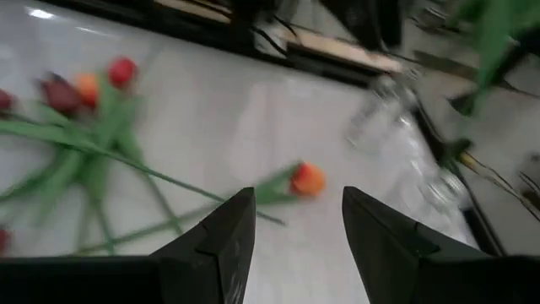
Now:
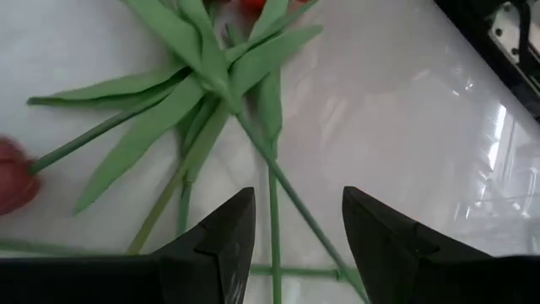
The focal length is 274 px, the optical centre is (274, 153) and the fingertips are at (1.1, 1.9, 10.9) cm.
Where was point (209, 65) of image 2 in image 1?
[76, 138]
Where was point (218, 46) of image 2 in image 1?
[79, 128]
